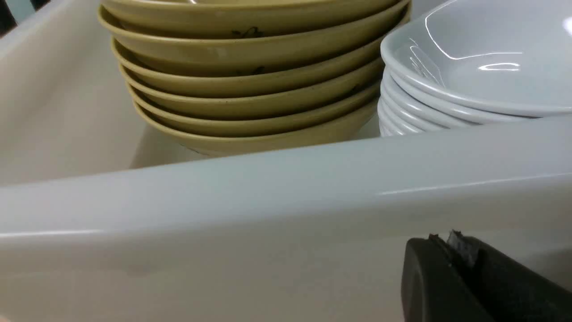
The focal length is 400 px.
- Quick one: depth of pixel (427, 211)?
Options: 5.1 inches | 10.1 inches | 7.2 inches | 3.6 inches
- 5.1 inches
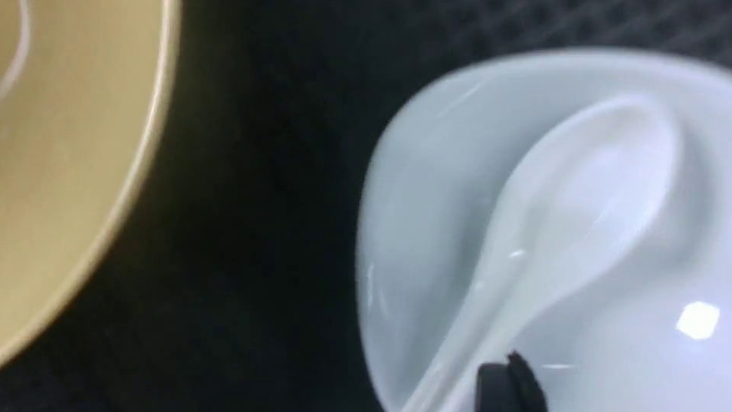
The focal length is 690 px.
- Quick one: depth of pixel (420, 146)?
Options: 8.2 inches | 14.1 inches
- 8.2 inches
